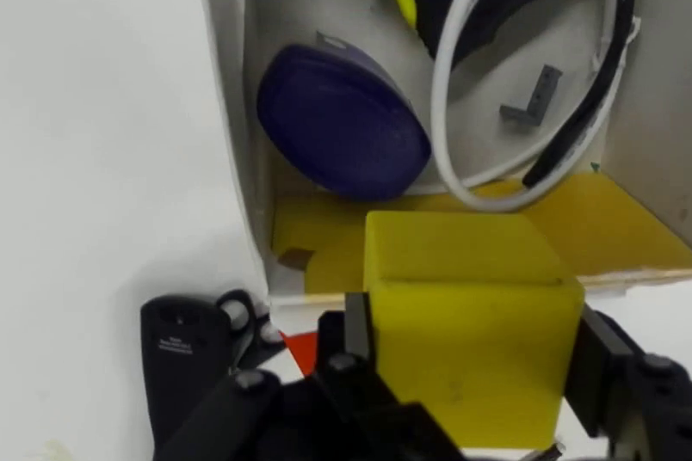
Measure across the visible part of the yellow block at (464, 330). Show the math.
Real size ~ 5.0 cm
Edges: (374, 328), (576, 333)
Size in the image = sqrt((576 - 374)**2 + (333 - 328)**2) = 202 px
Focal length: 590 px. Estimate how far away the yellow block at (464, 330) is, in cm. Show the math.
Distance from the camera = focal length * real size / size in the image = 590 * 5.0 / 202 = 14.6 cm
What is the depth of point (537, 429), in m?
0.157
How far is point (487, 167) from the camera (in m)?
0.301
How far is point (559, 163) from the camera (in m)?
0.273
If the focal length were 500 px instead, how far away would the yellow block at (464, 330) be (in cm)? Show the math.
Distance from the camera = focal length * real size / size in the image = 500 * 5.0 / 202 = 12.4 cm
